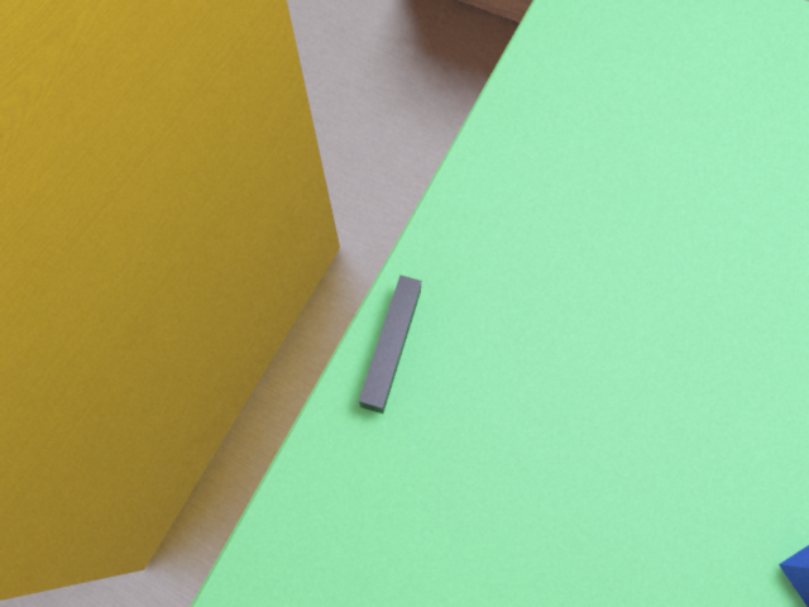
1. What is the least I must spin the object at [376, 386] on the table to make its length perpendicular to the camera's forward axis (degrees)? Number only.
74
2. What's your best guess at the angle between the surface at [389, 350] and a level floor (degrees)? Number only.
0
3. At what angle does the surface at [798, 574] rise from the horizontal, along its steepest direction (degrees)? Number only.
90
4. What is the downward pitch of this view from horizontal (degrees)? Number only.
69
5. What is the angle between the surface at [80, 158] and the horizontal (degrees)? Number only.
90
